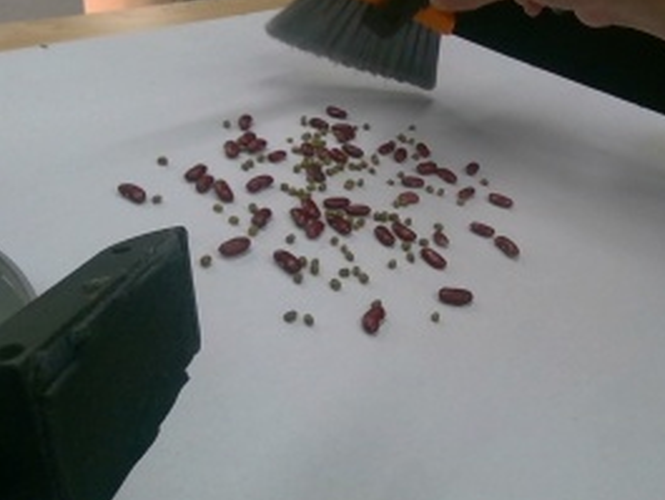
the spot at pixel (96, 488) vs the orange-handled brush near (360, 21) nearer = spot at pixel (96, 488)
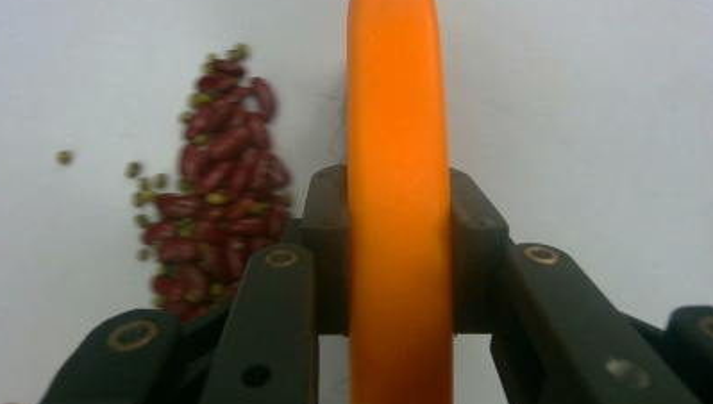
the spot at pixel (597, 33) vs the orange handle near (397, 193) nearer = orange handle near (397, 193)
